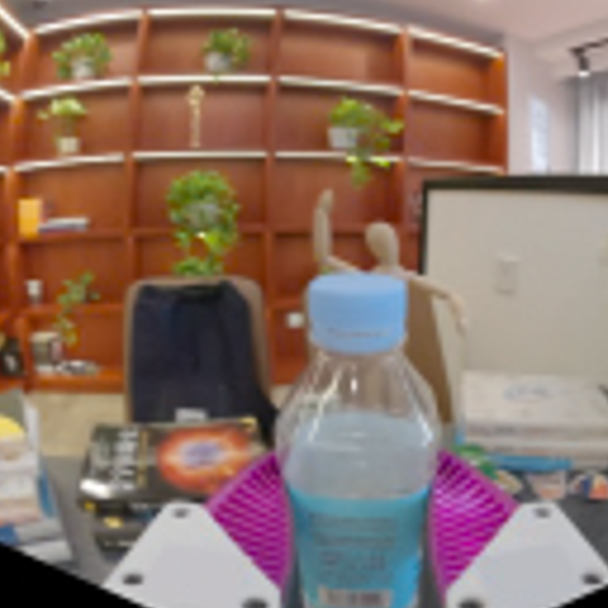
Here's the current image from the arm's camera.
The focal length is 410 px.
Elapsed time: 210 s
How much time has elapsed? 210 seconds
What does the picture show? A gripper is at a plastic bottle on a cluttered desk, with books, a wooden mannequin, a chair and a wooden shelf with plants behind.
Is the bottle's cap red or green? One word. Blue
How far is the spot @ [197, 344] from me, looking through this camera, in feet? 3.2 feet.
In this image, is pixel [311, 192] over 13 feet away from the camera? No.
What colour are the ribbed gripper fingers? The ribbed gripper fingers are magenta.
